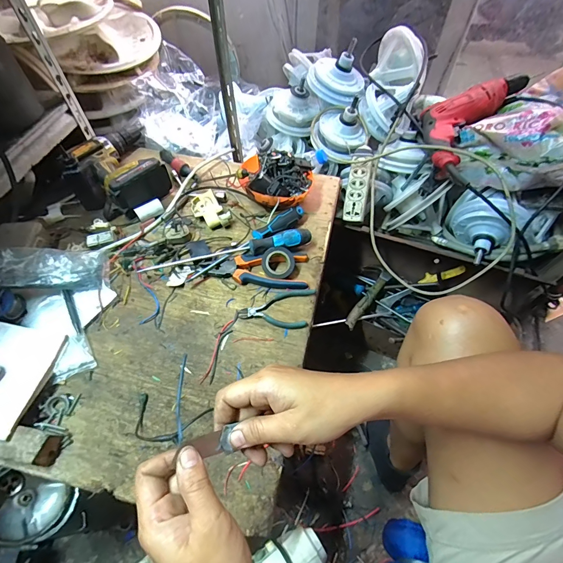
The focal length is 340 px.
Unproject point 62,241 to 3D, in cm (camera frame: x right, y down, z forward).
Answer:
(-42.2, -7.6, 65.2)

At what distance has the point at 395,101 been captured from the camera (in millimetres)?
753

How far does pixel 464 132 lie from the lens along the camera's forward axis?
69.0 centimetres

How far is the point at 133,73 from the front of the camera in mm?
827

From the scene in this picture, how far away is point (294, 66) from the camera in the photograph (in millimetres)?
918

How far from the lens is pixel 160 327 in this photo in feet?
1.820

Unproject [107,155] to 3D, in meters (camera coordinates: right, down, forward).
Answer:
(-0.372, -0.270, 0.724)

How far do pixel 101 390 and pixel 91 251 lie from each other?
24.6 cm

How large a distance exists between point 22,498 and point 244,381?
51.4 cm

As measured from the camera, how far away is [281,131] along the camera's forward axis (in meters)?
0.888

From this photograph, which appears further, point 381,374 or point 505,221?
point 505,221

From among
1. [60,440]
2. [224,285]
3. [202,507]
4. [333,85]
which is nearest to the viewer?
[202,507]

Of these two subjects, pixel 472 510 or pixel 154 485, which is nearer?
pixel 154 485

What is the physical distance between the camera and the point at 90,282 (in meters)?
0.579

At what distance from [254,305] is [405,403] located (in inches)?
13.35

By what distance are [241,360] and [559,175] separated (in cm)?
64.3

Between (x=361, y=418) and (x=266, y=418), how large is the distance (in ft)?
0.247

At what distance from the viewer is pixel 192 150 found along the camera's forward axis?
0.808 meters

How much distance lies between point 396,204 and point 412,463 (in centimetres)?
52.6

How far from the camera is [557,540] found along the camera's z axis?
361mm

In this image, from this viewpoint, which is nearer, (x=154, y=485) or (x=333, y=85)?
(x=154, y=485)

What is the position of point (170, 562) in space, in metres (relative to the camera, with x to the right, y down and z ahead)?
(-0.073, 0.185, 0.222)

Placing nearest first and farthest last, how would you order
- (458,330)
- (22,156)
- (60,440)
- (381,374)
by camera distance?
(381,374)
(458,330)
(60,440)
(22,156)
